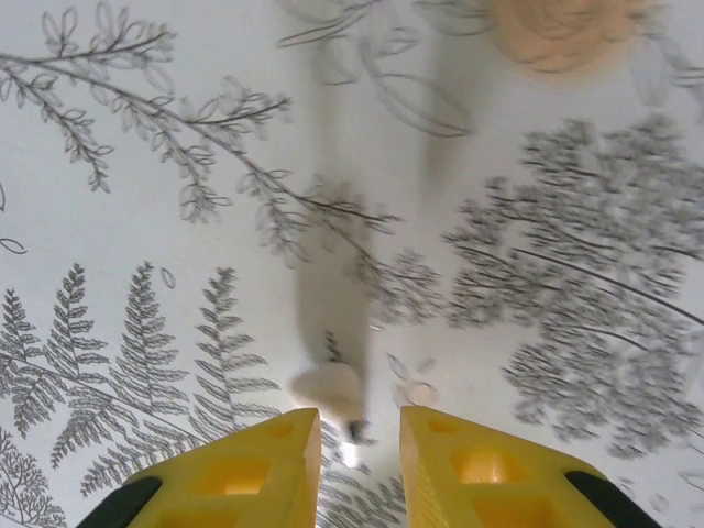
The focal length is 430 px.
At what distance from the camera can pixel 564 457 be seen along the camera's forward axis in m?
0.07

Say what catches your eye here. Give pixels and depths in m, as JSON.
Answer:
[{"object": "earbud", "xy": [328, 387], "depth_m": 0.110}]

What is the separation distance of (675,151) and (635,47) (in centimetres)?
2.2

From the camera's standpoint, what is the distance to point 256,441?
0.07 metres

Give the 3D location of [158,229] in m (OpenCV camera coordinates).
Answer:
(-0.045, -0.008, 0.099)

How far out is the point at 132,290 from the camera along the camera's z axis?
0.10 m

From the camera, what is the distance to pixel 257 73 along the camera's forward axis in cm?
8.5

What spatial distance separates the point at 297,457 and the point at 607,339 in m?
0.07

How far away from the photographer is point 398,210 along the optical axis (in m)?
0.09

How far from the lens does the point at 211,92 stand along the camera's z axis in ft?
0.29

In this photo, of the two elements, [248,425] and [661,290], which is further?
[248,425]

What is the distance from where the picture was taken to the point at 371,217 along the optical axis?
3.68 inches

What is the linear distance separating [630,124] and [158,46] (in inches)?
3.73

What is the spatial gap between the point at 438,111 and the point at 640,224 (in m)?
0.05

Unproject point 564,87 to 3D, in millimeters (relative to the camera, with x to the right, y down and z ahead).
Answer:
(40, -34, 82)

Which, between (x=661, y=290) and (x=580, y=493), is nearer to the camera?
(x=580, y=493)

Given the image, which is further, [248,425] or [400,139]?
[248,425]

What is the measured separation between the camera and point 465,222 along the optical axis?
0.303 feet
